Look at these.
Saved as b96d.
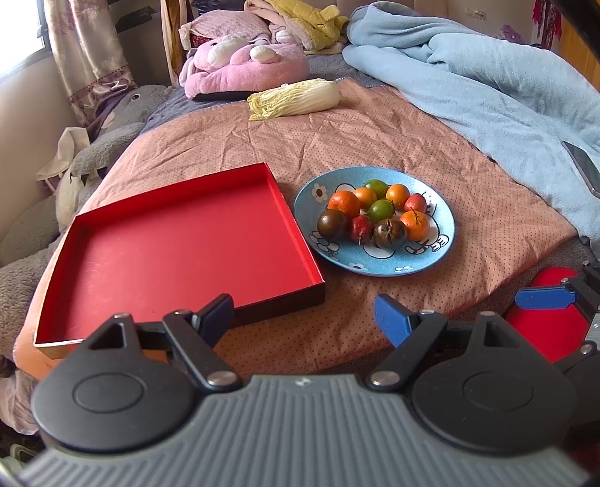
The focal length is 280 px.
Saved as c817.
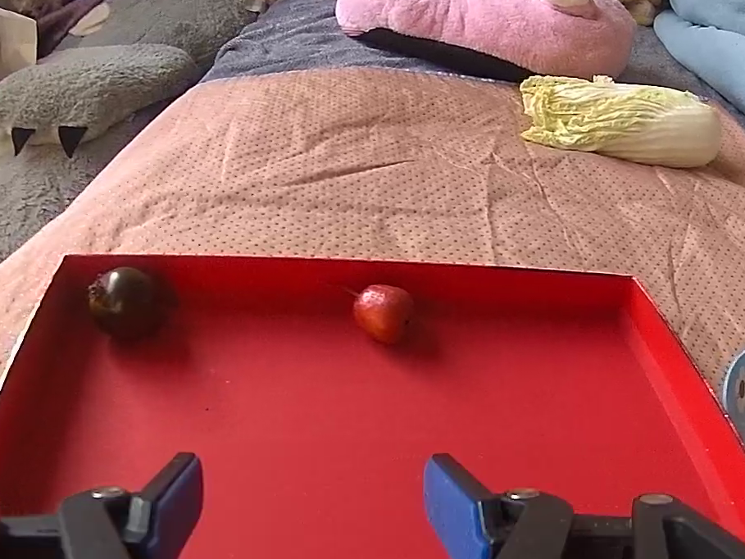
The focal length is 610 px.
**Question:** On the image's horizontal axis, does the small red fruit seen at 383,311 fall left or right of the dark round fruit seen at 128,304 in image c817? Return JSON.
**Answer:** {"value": "right"}

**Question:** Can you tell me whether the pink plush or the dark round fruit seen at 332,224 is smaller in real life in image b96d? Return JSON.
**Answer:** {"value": "dark round fruit"}

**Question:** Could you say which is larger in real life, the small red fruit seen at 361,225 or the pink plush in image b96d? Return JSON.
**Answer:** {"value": "pink plush"}

